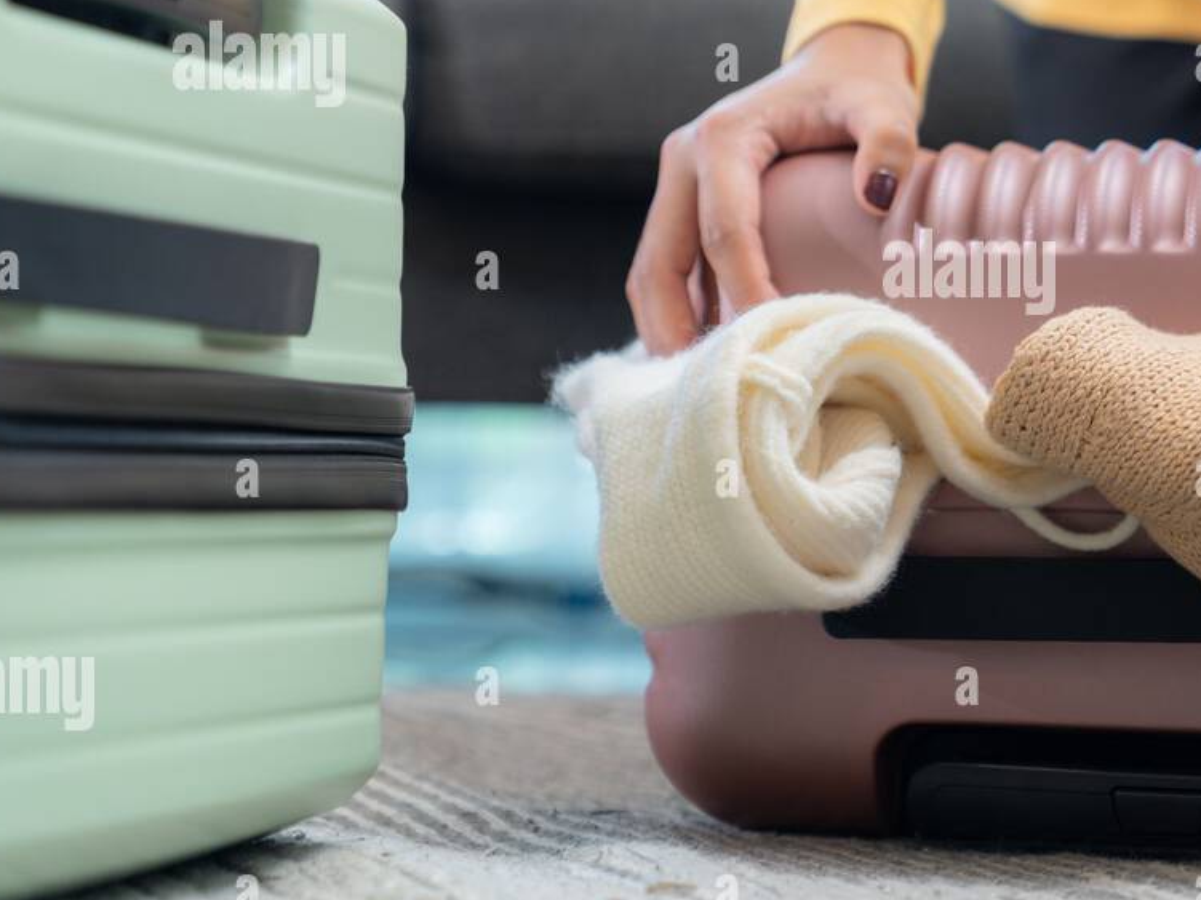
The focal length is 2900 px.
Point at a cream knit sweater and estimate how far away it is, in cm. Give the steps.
Pixel: (787, 461)
Opposite edges: (600, 481), (1081, 481)
Size in pixels = 1081 - 600 = 481 px
Real size ~ 15.9 cm
Distance from the camera = focal length * real size / size in pixels = 2900 * 15.9 / 481 = 95.9 cm
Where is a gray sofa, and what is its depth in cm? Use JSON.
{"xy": [658, 13], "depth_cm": 158.4}
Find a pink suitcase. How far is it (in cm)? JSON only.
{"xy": [1147, 633], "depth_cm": 98.7}
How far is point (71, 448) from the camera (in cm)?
87.6
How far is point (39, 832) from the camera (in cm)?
87.0
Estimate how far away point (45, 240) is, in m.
0.86
